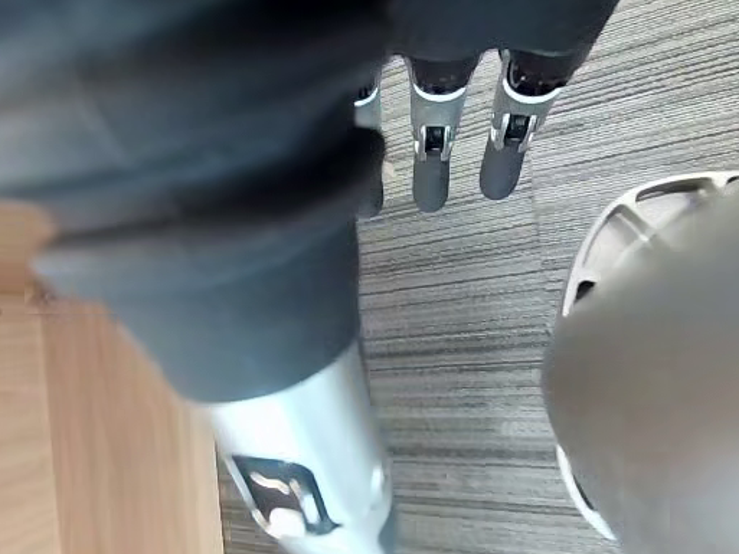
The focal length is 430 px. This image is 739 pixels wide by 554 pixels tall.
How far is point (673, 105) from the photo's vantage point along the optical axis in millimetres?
490

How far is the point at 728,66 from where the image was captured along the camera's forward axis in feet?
1.542

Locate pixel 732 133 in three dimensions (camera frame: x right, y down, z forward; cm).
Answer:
(38.7, -15.3, 46.6)

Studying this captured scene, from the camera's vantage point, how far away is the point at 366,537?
0.091 meters

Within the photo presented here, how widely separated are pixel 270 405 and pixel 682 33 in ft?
2.041

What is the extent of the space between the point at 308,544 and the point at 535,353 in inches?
19.87

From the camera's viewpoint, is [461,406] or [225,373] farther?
[461,406]

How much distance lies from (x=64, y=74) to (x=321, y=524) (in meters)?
0.084

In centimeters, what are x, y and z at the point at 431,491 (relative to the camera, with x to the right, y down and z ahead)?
(8.6, 30.1, 59.1)

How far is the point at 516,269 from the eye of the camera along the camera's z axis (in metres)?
0.553

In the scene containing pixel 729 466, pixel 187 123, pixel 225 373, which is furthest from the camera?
pixel 729 466

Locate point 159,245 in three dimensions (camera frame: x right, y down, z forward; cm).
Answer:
(-2.6, -0.4, 5.6)

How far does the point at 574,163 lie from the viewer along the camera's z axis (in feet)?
1.738

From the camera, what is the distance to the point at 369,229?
2.092ft

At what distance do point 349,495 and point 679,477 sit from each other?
9.0cm

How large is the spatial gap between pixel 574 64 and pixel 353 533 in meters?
0.120

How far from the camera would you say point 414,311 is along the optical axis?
0.608 m

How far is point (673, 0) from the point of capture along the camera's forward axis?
1.622ft

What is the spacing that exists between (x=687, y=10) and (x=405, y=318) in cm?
47.8

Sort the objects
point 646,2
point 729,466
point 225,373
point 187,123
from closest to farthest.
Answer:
point 187,123, point 225,373, point 729,466, point 646,2

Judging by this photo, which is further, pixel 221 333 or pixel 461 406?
pixel 461 406

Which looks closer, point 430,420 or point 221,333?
point 221,333

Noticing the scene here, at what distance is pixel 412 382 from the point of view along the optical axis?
1.992 feet
